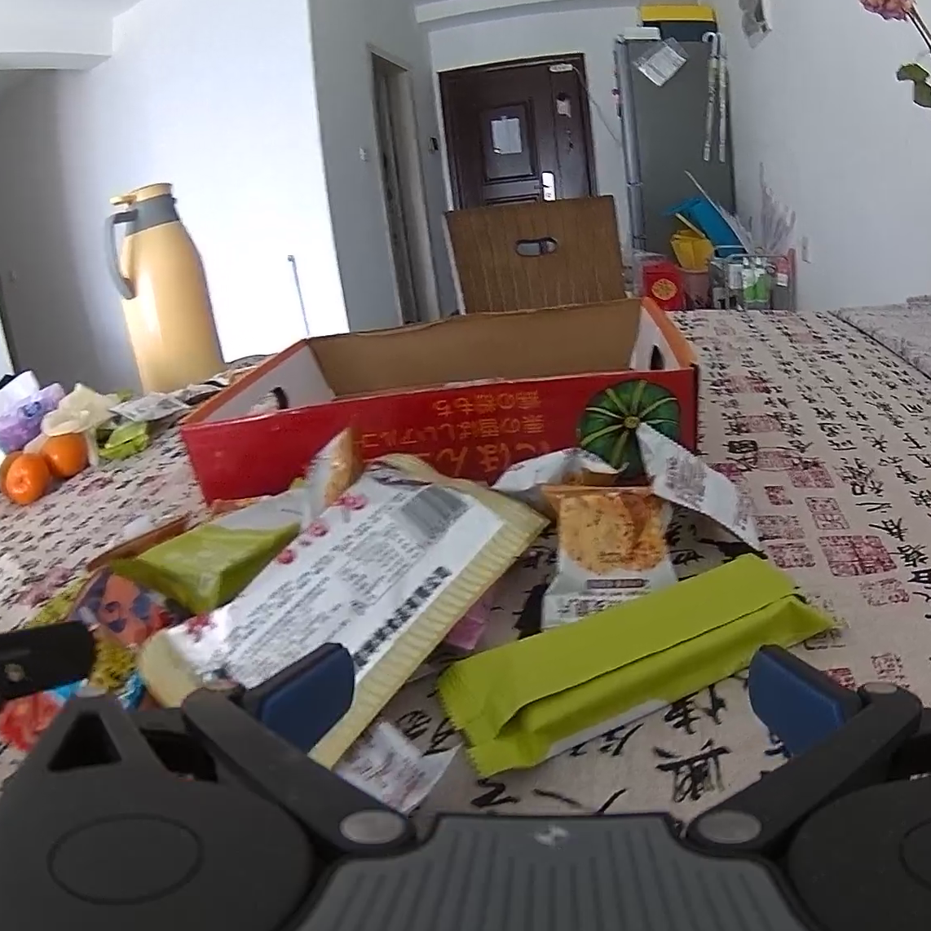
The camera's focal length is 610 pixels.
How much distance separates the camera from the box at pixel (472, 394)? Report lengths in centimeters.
about 31.8 centimeters
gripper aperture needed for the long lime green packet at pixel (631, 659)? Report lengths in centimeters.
about 3.9 centimeters
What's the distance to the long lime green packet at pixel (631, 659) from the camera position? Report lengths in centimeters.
about 19.4 centimeters
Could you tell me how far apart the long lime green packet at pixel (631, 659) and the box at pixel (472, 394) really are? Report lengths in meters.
about 0.179 meters
